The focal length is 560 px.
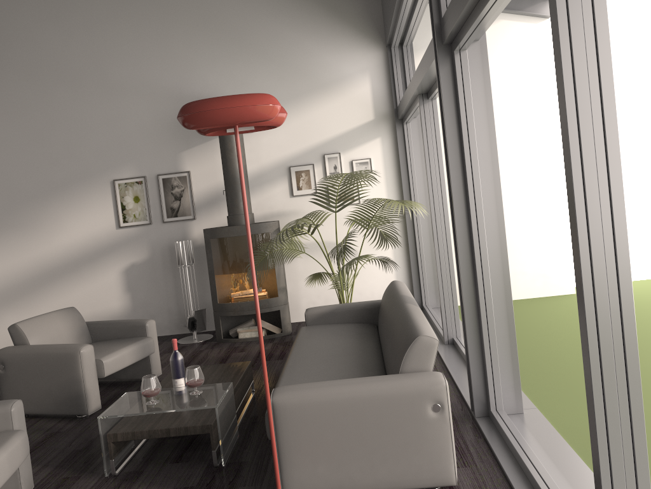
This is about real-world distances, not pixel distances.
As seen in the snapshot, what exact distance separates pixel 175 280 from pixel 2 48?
3.44 m

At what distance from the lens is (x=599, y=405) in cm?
173

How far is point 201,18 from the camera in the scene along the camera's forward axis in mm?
6589

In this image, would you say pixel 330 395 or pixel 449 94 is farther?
pixel 449 94

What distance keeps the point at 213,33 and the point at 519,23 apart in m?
3.53

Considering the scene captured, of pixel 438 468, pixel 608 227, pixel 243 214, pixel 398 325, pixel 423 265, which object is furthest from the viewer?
pixel 423 265

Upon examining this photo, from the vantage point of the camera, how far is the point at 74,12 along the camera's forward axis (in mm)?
6658

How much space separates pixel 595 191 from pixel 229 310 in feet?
15.8

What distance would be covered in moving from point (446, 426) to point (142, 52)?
18.7 feet

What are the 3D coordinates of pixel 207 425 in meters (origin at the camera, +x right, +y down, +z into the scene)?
(-0.65, 1.12, 3.11)

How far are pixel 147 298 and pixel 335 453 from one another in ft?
15.5

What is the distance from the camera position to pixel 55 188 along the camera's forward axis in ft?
22.2

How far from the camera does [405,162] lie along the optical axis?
6459 mm

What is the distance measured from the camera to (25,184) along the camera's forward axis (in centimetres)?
678

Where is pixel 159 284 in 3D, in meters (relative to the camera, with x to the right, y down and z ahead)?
(-2.00, 0.74, 6.76)

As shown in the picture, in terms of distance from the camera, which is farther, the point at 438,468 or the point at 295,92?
the point at 295,92

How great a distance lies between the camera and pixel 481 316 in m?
3.27

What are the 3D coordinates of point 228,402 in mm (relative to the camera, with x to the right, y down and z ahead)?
(-577, 1070, 3352)

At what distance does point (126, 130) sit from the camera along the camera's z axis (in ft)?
22.0

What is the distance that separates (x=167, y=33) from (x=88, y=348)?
3986 millimetres

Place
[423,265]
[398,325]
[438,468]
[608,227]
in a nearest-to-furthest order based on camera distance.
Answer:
1. [608,227]
2. [438,468]
3. [398,325]
4. [423,265]

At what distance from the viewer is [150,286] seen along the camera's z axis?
677 centimetres

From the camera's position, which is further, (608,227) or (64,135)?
(64,135)
